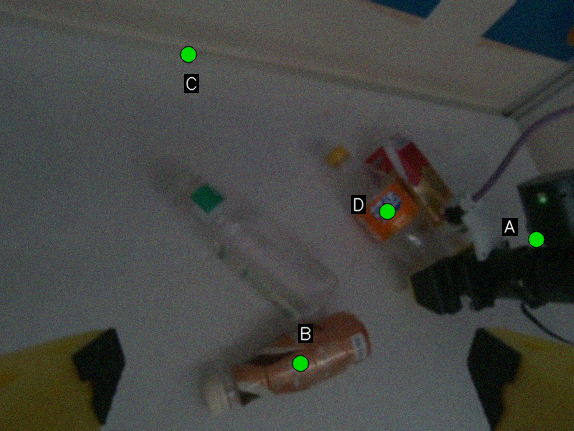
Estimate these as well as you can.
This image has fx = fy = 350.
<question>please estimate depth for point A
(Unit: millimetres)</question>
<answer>roughly 334 mm</answer>
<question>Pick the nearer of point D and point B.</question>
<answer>point B</answer>
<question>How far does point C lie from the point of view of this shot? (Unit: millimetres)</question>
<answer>roughly 495 mm</answer>
